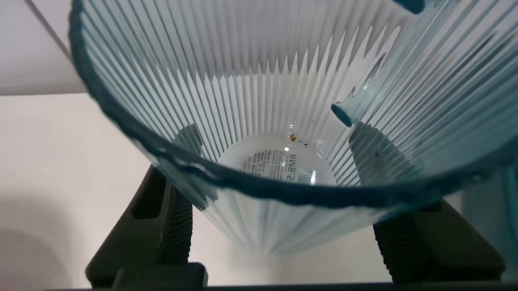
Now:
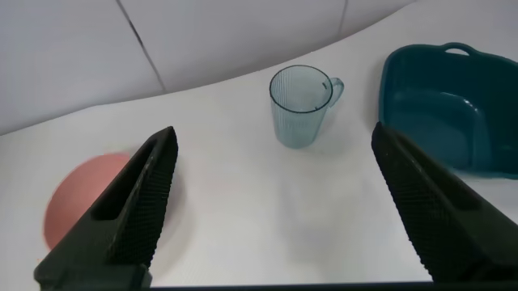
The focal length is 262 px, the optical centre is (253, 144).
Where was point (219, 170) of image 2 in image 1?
hidden
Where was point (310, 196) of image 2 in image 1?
out of view
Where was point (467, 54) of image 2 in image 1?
out of view
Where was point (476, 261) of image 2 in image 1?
on the gripper
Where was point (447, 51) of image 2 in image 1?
out of view
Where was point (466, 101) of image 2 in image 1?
out of view
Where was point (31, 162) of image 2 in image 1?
out of view
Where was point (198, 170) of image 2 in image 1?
hidden
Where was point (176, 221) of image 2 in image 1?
out of view
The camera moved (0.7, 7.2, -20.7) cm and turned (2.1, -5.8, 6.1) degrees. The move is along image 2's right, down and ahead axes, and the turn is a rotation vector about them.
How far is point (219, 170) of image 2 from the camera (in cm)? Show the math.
Match in image 1: hidden, so can't triangulate
Depth: about 42.1 cm
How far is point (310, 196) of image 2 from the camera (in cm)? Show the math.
Match in image 1: out of view, so can't triangulate
Depth: about 38.5 cm
